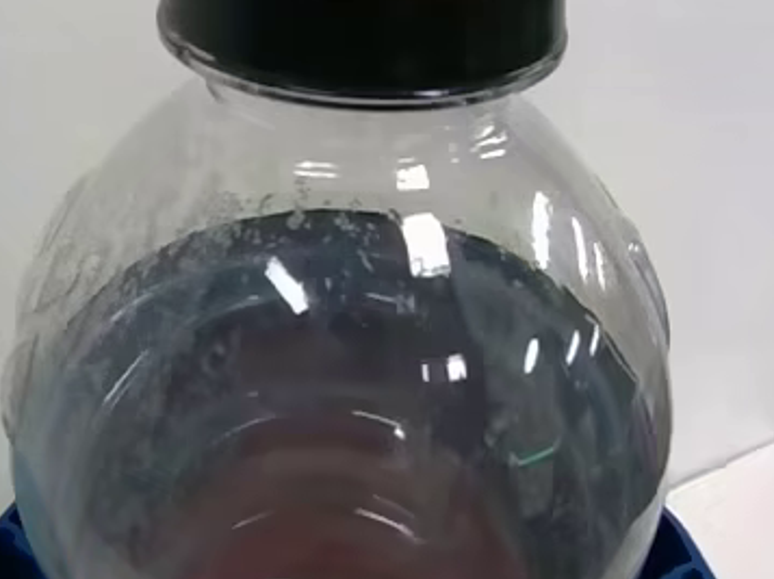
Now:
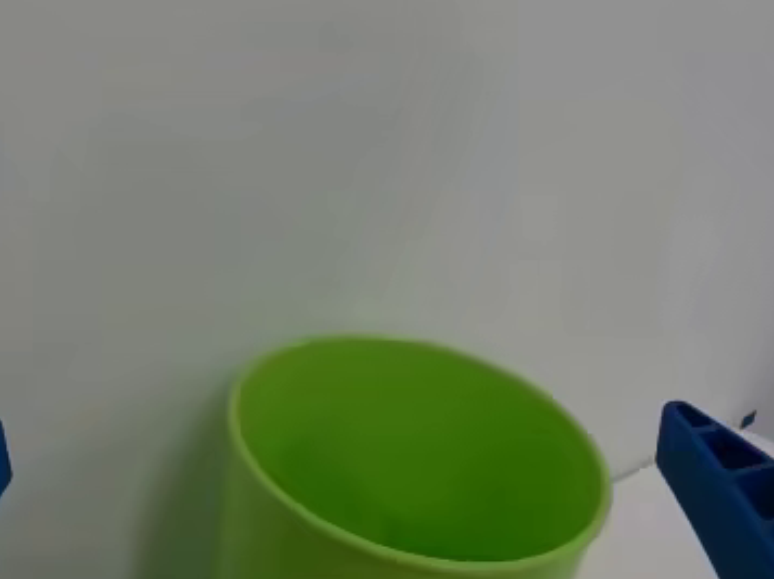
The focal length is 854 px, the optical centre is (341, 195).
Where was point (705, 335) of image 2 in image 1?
[754, 345]
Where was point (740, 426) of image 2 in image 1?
out of view
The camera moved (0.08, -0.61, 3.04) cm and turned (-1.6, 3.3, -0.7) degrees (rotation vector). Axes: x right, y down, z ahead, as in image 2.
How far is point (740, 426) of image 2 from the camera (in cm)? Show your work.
In image 1: out of view, so can't triangulate
Depth by eye ≈ 88.0 cm
